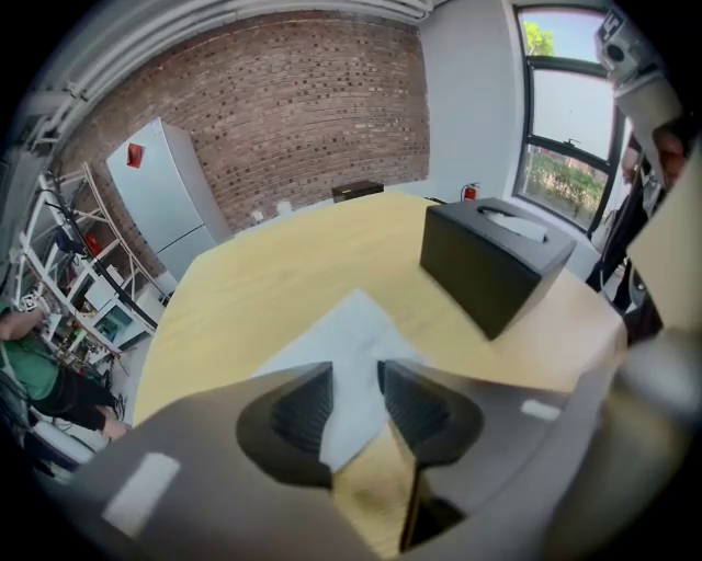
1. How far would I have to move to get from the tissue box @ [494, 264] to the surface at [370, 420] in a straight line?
~13.9 cm
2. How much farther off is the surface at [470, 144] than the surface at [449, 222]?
~116.0 cm
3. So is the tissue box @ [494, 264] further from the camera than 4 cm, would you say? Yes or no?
yes
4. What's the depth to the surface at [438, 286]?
~16.6 cm
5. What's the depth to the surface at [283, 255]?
~25.6 cm
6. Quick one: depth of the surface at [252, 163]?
~120.6 cm
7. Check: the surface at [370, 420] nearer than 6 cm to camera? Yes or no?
no
